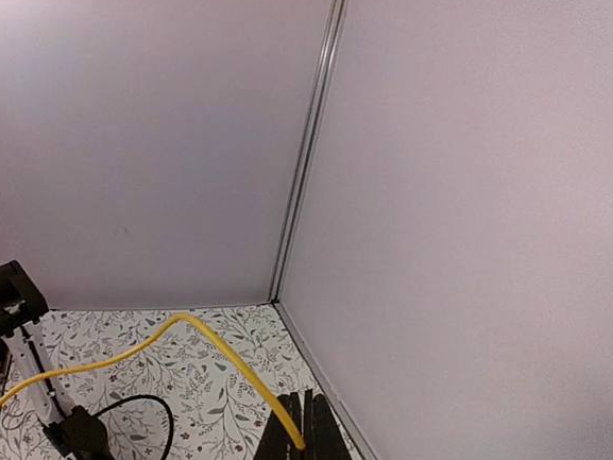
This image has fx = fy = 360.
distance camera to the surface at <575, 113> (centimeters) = 33.2
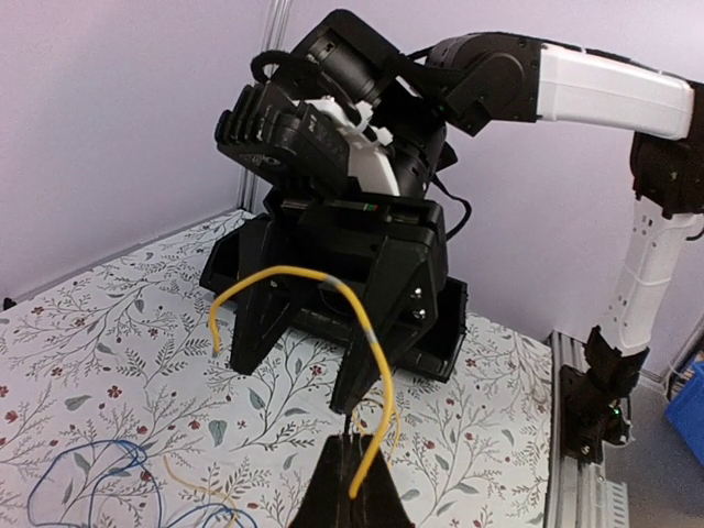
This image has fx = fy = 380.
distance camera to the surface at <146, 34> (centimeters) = 44.4
